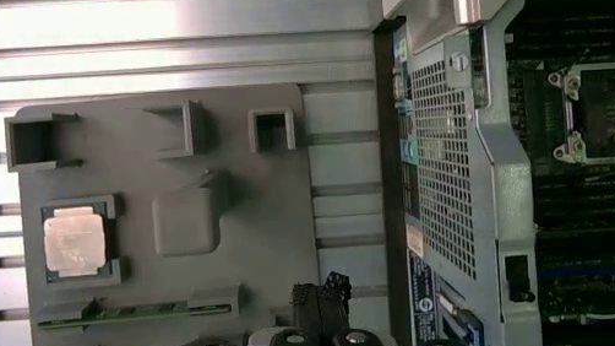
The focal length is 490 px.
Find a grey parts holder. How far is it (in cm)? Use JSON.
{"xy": [212, 226], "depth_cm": 22.9}
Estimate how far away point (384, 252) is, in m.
0.37
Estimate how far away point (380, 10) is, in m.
0.33
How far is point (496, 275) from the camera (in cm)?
20.8
